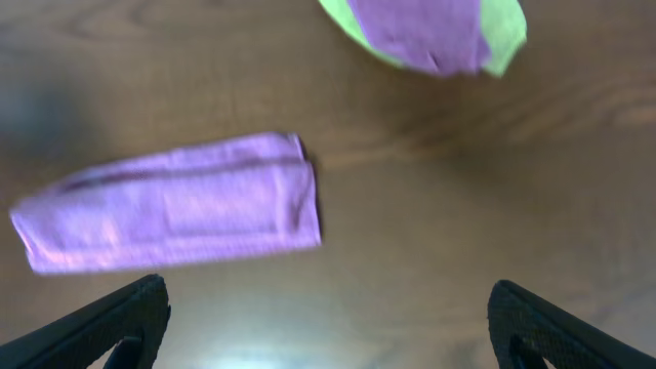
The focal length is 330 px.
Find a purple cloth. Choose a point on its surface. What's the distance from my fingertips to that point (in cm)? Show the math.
Where the fingertips would meet: at (324, 305), depth ≈ 9.5 cm
Purple cloth: at (208, 203), depth ≈ 33.7 cm
Ahead = object depth − fingertip depth = 33.7 − 9.5 = 24.2 cm
Right of the fingertips ≈ -11.8 cm
Down from the fingertips ≈ -1.4 cm
Total distance = √(ahead² + right² + down²) = √(24.2² + (-11.8)² + (-1.4)²) = 27.0 cm
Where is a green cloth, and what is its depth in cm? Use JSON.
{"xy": [502, 14], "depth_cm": 33.6}
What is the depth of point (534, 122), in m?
0.343
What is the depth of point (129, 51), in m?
0.412
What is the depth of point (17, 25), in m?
0.439
